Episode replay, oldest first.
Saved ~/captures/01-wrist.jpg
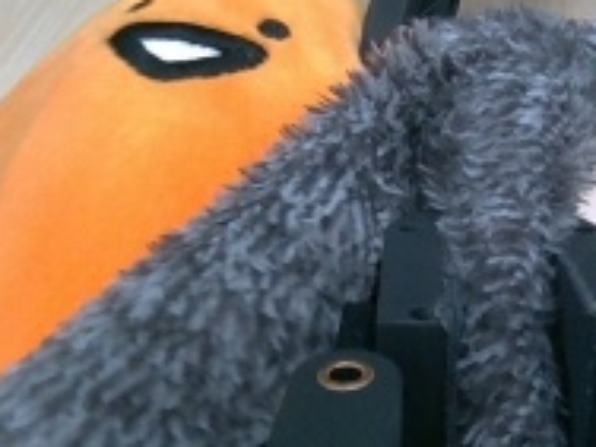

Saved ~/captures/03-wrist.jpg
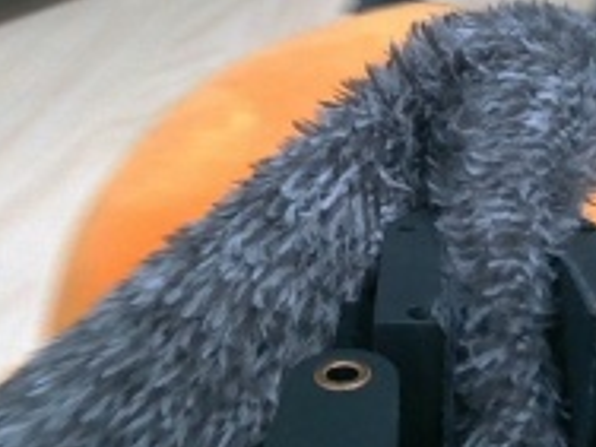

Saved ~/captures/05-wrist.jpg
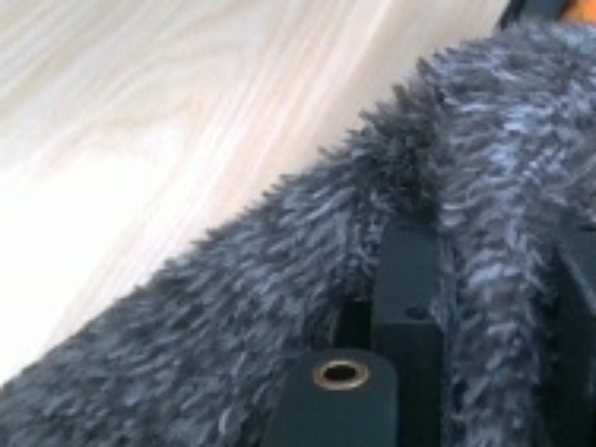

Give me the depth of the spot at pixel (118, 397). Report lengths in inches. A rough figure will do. About 4 inches.
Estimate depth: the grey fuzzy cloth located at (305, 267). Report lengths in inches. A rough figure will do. About 4 inches.
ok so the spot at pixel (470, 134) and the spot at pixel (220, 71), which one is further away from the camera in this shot The spot at pixel (220, 71).
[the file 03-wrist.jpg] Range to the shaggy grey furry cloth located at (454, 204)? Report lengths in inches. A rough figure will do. About 4 inches.
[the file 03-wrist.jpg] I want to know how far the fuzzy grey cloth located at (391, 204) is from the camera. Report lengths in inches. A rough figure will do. About 4 inches.
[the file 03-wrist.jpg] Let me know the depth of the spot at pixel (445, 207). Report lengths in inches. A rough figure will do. About 4 inches.
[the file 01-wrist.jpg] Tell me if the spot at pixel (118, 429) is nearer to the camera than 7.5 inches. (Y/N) Y.
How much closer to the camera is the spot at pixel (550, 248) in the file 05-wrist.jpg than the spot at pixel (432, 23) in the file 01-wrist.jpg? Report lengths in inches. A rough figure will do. 2 inches.
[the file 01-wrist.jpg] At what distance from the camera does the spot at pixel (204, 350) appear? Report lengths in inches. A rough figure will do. About 3 inches.
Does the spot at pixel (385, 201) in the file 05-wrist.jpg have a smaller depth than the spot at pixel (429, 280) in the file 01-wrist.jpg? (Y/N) N.
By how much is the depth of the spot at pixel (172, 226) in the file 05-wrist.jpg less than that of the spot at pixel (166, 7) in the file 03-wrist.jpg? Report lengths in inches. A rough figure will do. 4 inches.
